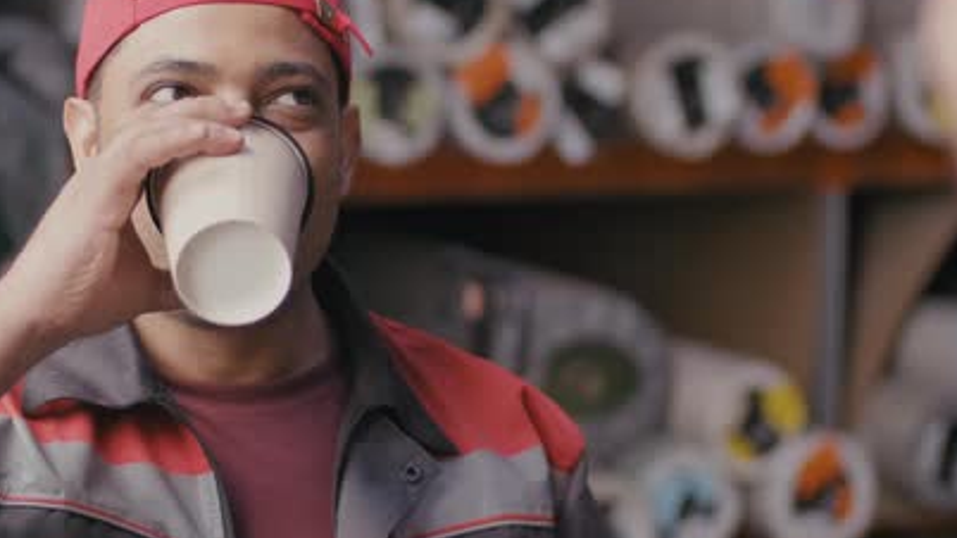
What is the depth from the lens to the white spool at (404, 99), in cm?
193.0
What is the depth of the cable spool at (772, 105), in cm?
211.3
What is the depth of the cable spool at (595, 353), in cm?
210.2
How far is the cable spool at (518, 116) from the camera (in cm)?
197.7
